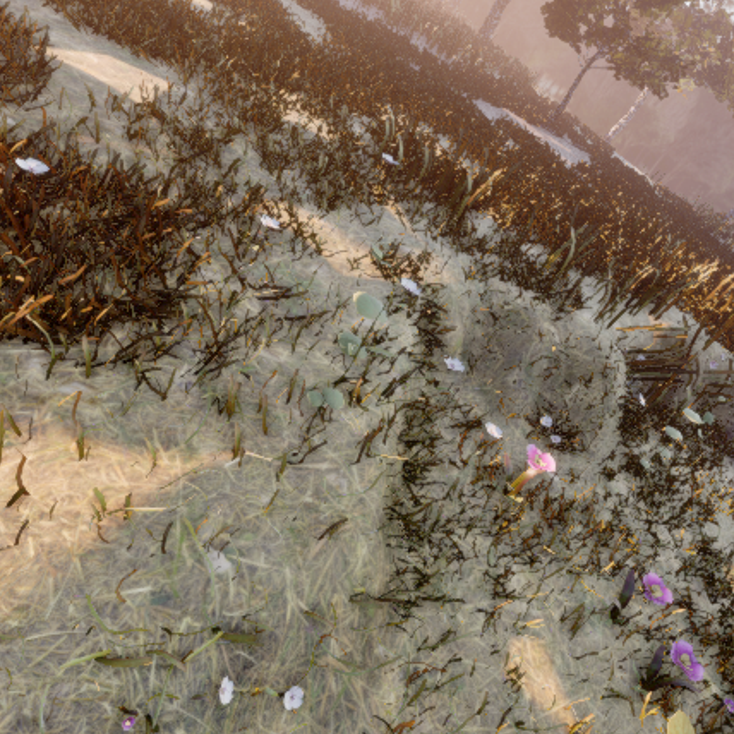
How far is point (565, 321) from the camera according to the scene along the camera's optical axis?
26.0 feet

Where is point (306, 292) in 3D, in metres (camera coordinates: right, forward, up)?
(-0.53, 5.24, 0.69)

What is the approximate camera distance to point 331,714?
3649 mm

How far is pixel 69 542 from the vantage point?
302cm

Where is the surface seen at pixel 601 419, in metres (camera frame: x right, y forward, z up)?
(3.48, 7.71, -0.78)

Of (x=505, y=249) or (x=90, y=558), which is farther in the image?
(x=505, y=249)

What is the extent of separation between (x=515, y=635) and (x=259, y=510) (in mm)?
2945

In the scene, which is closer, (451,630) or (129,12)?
(451,630)

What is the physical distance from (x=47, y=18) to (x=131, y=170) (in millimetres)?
3887

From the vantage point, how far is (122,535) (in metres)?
3.16

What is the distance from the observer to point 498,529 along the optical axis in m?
5.51

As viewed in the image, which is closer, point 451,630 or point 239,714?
point 239,714

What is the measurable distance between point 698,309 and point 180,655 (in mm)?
13674

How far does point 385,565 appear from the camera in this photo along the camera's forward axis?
443 centimetres

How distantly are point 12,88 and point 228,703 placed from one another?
20.3 feet

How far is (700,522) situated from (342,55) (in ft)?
43.8

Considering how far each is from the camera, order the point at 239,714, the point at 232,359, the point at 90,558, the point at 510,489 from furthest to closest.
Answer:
1. the point at 510,489
2. the point at 232,359
3. the point at 239,714
4. the point at 90,558

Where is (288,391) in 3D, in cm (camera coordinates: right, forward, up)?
(-57, 435, -20)

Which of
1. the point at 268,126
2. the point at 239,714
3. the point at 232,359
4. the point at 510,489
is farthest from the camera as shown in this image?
the point at 268,126

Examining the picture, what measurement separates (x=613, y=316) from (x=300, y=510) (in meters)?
8.06

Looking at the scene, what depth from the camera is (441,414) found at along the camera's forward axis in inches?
277

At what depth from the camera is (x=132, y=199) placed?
5689 mm

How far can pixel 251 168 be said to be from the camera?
740 centimetres
